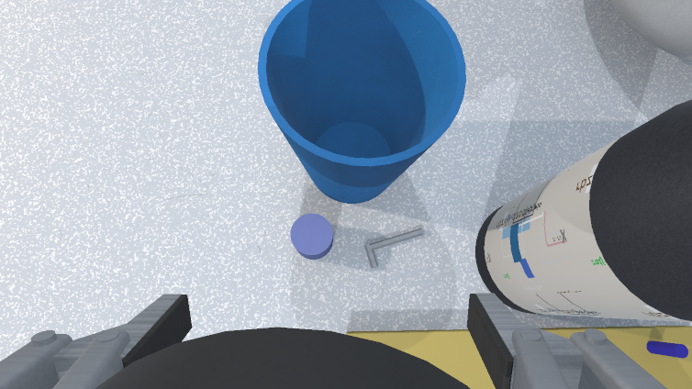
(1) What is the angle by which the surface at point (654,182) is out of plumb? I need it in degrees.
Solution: 30°.
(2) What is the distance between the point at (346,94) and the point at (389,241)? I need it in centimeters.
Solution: 8.6 cm.
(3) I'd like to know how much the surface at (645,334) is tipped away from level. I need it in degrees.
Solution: 0°.
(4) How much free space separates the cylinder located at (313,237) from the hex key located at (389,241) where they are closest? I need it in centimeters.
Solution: 1.8 cm.
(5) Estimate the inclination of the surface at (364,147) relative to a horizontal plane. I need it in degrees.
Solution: 0°.
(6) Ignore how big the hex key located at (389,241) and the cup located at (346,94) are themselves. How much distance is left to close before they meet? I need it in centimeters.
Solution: 2.5 cm.
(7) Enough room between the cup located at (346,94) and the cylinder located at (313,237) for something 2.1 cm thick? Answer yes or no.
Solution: No.
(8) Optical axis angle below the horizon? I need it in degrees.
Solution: 74°.
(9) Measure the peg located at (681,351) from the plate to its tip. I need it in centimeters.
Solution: 1.9 cm.
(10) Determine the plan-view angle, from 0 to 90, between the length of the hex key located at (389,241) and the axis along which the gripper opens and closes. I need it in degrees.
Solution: 17°.
